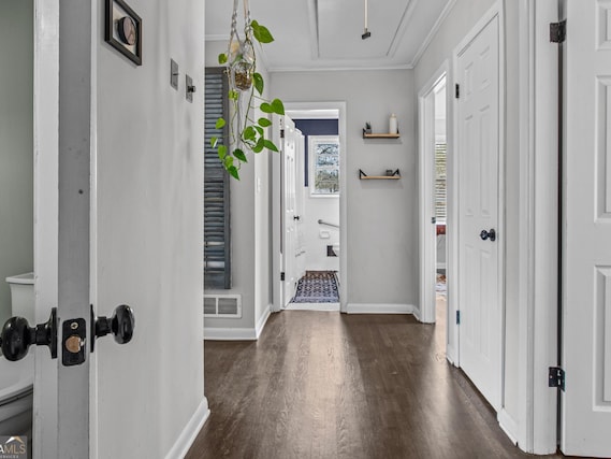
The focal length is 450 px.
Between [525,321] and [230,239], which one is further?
[230,239]

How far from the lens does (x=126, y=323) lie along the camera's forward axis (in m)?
0.65

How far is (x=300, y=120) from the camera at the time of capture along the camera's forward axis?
300 inches

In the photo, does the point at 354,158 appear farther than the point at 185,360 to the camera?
Yes

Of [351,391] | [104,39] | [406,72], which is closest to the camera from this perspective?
[104,39]

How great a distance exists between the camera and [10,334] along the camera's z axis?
0.57 meters

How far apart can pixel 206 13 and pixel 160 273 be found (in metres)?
2.45

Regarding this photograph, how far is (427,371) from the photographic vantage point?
2.99 metres

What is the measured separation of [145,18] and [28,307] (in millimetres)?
1032

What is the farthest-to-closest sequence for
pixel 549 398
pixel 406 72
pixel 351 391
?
pixel 406 72, pixel 351 391, pixel 549 398

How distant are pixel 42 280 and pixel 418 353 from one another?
3033 millimetres

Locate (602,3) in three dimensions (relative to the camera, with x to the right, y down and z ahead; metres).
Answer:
(1.24, -0.94, 1.88)

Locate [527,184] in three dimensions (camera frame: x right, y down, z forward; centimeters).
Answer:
(98, -20, 198)

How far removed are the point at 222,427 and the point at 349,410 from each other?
0.67 meters

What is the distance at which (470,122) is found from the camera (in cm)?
281

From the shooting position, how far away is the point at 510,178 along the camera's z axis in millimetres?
2192

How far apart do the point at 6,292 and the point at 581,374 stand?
2.24 m

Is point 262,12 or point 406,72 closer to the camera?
point 262,12

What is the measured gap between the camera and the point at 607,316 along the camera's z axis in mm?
1884

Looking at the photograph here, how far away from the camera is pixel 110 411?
4.23 feet

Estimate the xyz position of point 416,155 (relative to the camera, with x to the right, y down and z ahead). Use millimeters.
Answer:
(1118, -750, 4537)

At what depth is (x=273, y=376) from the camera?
2887 millimetres

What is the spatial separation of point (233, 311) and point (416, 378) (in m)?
1.64
